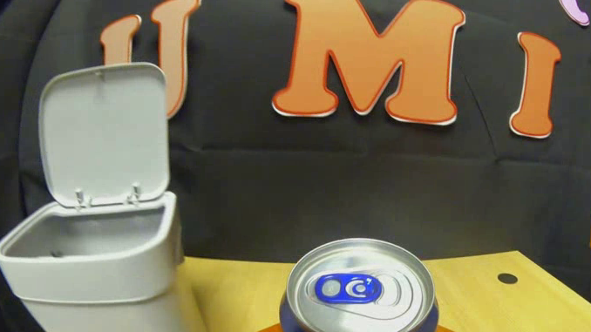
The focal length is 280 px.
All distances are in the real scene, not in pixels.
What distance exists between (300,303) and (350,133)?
19.22 inches

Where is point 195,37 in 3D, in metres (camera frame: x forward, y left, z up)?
(0.520, 0.230, 0.316)

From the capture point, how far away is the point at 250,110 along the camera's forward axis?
1.822ft

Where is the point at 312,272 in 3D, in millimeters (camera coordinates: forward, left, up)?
(103, -5, -47)

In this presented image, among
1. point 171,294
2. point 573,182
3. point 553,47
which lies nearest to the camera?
point 171,294

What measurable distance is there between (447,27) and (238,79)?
0.444 m

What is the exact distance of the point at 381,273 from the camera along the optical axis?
0.097 m

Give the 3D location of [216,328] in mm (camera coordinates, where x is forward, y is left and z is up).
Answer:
(445, 174, -347)

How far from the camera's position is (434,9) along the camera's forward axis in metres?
0.440

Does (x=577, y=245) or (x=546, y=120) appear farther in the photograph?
(x=577, y=245)

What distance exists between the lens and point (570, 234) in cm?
52.1

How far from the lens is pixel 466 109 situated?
1.646 feet

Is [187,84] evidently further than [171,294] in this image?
Yes

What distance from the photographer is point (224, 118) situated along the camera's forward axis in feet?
1.855

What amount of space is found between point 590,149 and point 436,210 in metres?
0.541

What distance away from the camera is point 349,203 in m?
0.597

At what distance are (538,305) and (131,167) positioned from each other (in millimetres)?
837

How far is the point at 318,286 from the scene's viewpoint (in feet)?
0.319

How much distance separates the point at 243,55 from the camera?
0.523 m

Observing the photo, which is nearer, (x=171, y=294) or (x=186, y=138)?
(x=171, y=294)

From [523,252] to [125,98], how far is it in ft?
3.264

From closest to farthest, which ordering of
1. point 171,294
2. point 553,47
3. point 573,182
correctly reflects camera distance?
1. point 171,294
2. point 553,47
3. point 573,182

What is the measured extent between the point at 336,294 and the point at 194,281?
2.117 ft
